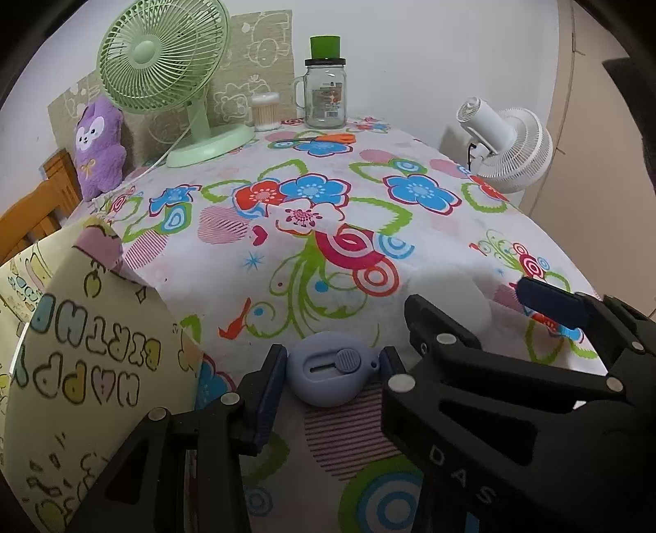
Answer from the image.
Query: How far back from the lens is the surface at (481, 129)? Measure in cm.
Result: The surface at (481, 129) sits about 45.3 centimeters away.
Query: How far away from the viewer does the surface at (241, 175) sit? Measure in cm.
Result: Around 27.2 centimeters.
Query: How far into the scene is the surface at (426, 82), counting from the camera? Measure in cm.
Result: The camera is 46.9 centimeters from the surface at (426, 82).
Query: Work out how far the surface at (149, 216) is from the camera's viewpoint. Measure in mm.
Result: 229 millimeters from the camera.
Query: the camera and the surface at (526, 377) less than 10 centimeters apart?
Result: Yep
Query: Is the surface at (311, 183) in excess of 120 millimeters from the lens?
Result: Yep
